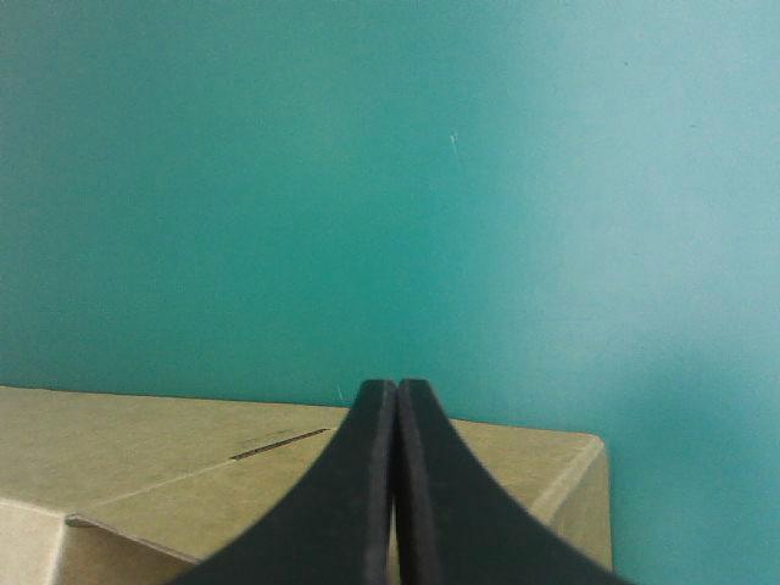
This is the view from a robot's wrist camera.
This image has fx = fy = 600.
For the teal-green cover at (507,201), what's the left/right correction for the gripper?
right 0.059 meters

